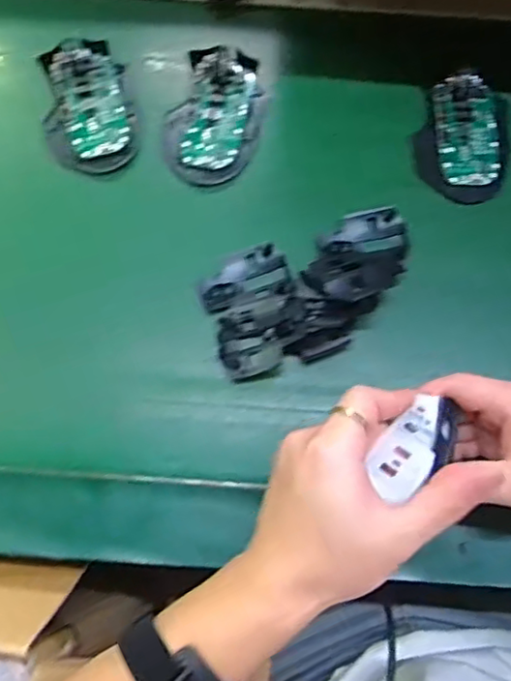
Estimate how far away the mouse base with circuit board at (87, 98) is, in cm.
49.7
